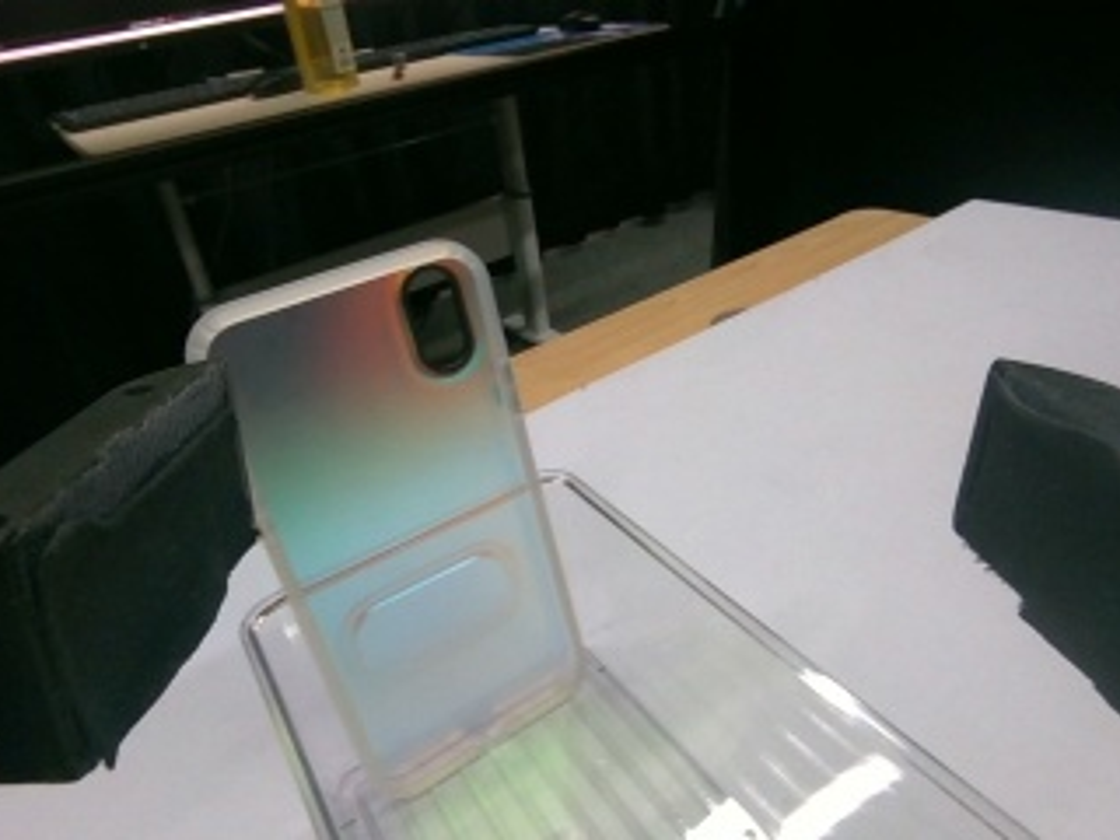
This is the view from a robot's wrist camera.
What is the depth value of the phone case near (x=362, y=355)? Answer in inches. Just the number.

7.4

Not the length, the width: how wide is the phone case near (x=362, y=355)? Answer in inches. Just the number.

2.9

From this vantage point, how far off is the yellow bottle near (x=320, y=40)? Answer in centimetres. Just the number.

111.3

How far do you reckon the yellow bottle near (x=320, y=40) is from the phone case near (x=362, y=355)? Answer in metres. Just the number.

1.113

